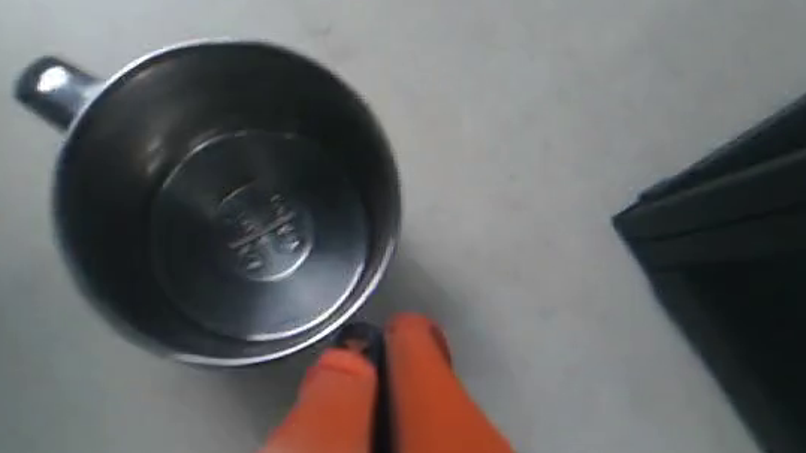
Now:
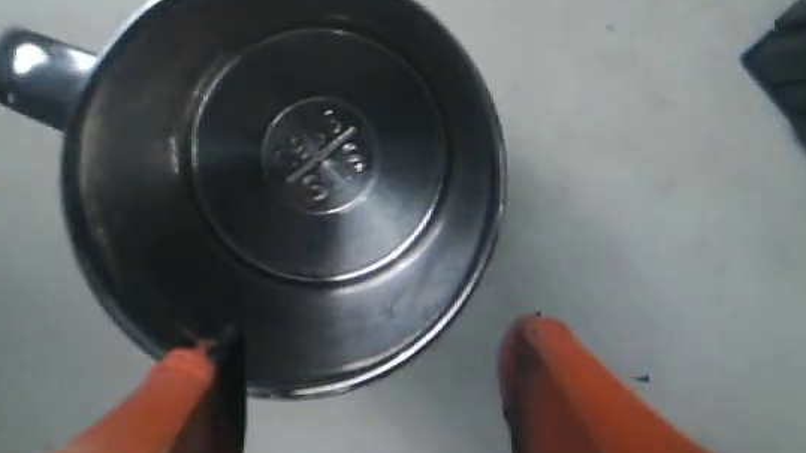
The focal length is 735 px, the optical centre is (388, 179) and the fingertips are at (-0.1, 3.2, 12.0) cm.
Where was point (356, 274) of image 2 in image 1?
[277, 336]
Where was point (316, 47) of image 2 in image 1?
[275, 146]
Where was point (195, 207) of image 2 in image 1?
[142, 251]
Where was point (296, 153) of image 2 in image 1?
[241, 225]
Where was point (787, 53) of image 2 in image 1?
[642, 214]
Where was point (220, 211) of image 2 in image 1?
[163, 261]
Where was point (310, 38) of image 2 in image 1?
[272, 136]
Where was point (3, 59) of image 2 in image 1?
[32, 79]
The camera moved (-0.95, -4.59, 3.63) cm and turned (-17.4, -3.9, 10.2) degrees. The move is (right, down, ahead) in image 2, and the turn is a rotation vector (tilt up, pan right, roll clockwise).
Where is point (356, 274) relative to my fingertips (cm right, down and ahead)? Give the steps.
Match in image 1: (277, 336)
Lens distortion: small
Without the rotation = (277, 336) rotated by (17.4, 3.9, -10.2) degrees = (339, 123)
Parallax in y = 123 − 274 = -151 px
Pixels from centre = 123 − 179 = -56 px
Depth = (focal length × move down − pixels from centre × move ahead) / parallax = (735 × (-4.59) − (-56) × 3.63) / (-151) = (-3373.65 − (-203.28)) / (-151) = -3170.37 / (-151) = 21.0 cm
Right of the camera = (x − centre x) × depth / focal length = (356 − 388) × 21.0 / 735 = -0.9 cm
Down from the camera = (y − centre y) × depth / focal length = (274 − 179) × 21.0 / 735 = 2.7 cm
Offset = (right, down, depth) − fingertips = (-0.9, 2.7, 21.0) − (-0.1, 3.2, 12.0) = (-0.8, -0.5, 9.0) cm
Between the fingers? no
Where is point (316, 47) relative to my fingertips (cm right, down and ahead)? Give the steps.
Match in image 1: (275, 146)
Lens distortion: small
Without the rotation = (275, 146) rotated by (17.4, 3.9, -10.2) degrees = (296, -68)
Parallax in y = -68 − 47 = -115 px
Pixels from centre = -68 − 179 = -247 px
Depth = (focal length × move down − pixels from centre × move ahead) / parallax = (735 × (-4.59) − (-247) × 3.63) / (-115) = (-3373.65 − (-896.61)) / (-115) = -2477.04 / (-115) = 21.5 cm
Right of the camera = (x − centre x) × depth / focal length = (316 − 388) × 21.5 / 735 = -2.1 cm
Down from the camera = (y − centre y) × depth / focal length = (47 − 179) × 21.5 / 735 = -3.9 cm
Offset = (right, down, depth) − fingertips = (-2.1, -3.9, 21.5) − (-0.1, 3.2, 12.0) = (-2.0, -7.1, 9.5) cm
Between the fingers? no
